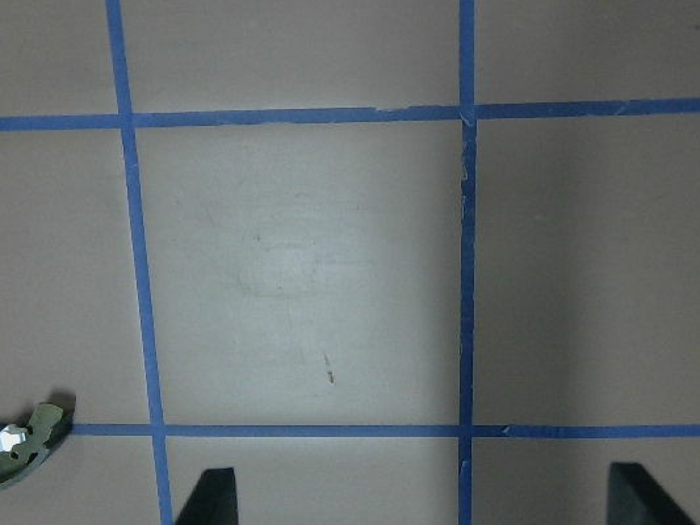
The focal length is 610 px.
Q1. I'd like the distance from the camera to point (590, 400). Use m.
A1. 0.452 m

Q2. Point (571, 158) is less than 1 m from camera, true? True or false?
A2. True

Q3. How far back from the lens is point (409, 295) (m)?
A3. 0.446 m

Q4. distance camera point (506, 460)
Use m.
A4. 0.468 m

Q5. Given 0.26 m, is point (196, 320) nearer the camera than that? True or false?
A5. False

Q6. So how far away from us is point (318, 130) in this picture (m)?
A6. 0.425 m

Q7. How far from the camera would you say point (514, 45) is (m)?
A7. 0.402 m

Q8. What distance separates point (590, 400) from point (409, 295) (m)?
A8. 0.159 m

